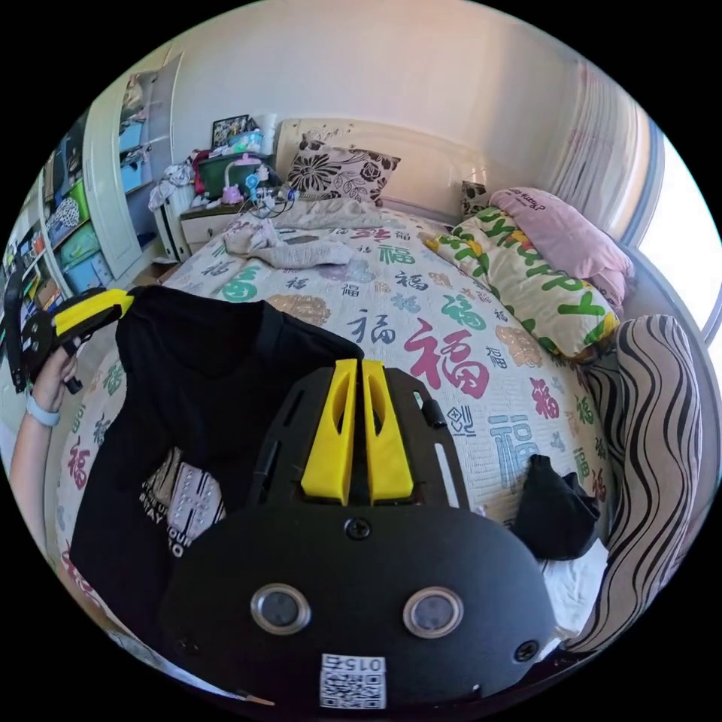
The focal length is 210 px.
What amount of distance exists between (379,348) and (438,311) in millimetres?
273

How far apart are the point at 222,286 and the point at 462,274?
955mm

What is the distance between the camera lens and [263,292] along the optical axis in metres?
0.58

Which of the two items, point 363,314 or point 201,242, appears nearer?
point 363,314

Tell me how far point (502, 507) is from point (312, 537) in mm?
464

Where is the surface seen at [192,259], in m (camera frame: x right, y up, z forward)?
(-0.746, 0.473, 0.676)

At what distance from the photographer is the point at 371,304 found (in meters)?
0.59

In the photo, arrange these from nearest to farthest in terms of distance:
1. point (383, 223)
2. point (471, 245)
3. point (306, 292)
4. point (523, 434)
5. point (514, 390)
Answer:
point (523, 434), point (514, 390), point (306, 292), point (471, 245), point (383, 223)

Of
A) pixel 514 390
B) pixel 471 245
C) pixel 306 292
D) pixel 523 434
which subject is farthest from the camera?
pixel 471 245

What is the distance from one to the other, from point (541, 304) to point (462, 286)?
335 mm

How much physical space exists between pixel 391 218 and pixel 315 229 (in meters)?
0.53

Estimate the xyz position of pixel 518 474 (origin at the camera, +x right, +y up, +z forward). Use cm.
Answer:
(34.2, -23.4, 35.0)

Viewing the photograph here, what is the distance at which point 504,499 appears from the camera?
31.9 centimetres

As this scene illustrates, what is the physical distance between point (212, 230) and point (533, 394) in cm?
197.6

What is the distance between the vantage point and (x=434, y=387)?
0.45 meters

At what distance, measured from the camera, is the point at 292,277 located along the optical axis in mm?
637

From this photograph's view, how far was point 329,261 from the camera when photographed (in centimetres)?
67.5

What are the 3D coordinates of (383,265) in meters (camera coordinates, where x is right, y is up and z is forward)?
(0.080, 0.393, 0.758)

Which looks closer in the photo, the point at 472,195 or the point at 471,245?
the point at 471,245

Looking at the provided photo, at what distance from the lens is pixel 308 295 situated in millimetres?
589

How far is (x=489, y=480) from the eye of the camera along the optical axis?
340mm

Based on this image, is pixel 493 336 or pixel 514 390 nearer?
pixel 514 390

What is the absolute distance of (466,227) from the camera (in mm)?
950
